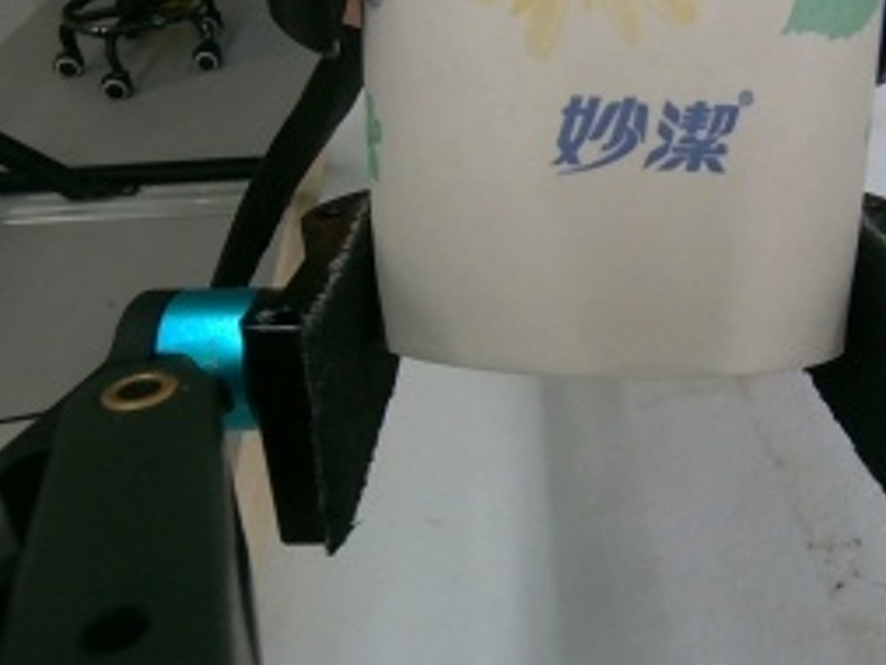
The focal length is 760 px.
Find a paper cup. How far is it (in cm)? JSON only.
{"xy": [625, 12], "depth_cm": 6.7}
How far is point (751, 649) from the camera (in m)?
0.176
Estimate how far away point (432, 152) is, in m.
0.075
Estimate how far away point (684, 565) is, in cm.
19.2
